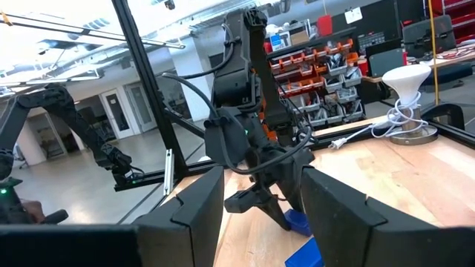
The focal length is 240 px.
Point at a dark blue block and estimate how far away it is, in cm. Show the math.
Location: (295, 217)
Edges: (292, 209), (305, 235)
Apparent size = sqrt((305 - 292)^2 + (235 - 209)^2) = 29 px
Real size: about 4.6 cm
Distance = focal length * real size / apparent size = 240 * 4.6 / 29 = 38.1 cm
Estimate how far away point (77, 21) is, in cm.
360.0
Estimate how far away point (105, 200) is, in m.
3.21
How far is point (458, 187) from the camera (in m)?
0.38
